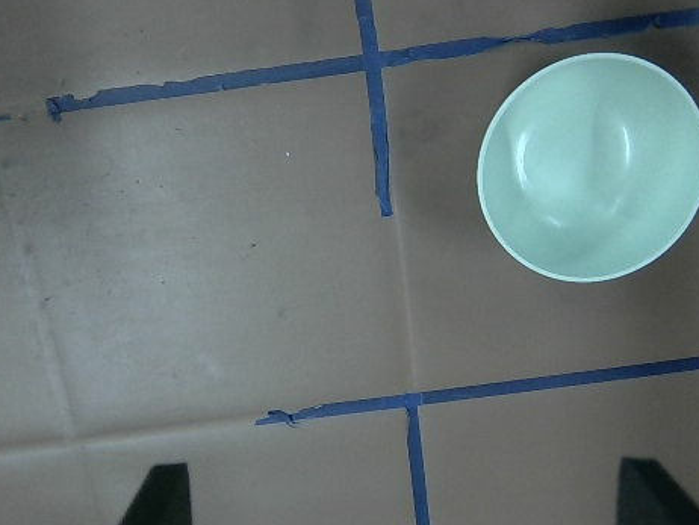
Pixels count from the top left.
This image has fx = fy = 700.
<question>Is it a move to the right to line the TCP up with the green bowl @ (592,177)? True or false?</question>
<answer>true</answer>
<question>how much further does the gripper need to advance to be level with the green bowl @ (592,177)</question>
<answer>30.1 cm</answer>
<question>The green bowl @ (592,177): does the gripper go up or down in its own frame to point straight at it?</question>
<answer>up</answer>
